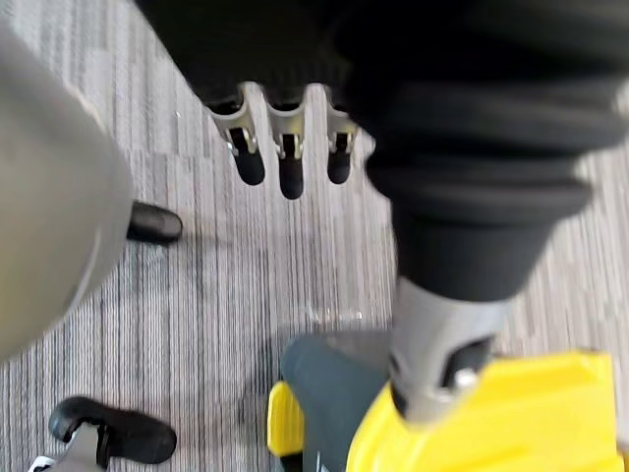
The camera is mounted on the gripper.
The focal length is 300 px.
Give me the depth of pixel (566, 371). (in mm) Roughly 299mm.
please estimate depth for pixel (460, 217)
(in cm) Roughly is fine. Estimated at 6cm.
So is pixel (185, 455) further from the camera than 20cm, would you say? Yes.
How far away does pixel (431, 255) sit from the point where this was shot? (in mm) Maybe 71mm.
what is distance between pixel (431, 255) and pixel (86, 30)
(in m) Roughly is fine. The distance is about 0.75m.
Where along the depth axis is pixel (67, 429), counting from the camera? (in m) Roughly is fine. Around 0.46m.
